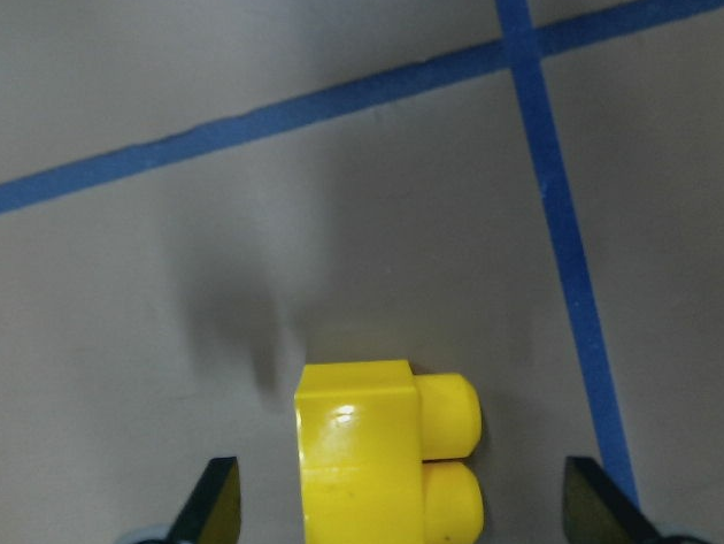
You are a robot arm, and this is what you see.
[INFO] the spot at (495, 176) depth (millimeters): 181
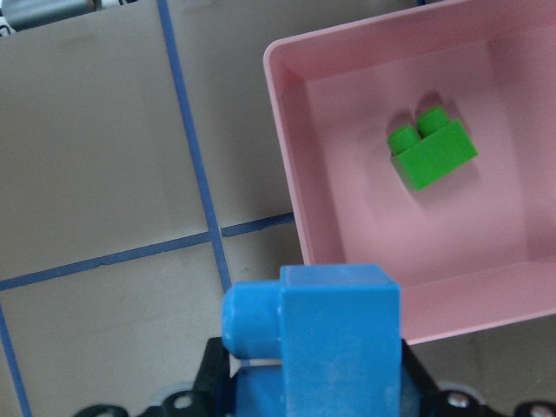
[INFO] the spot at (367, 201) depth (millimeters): 401
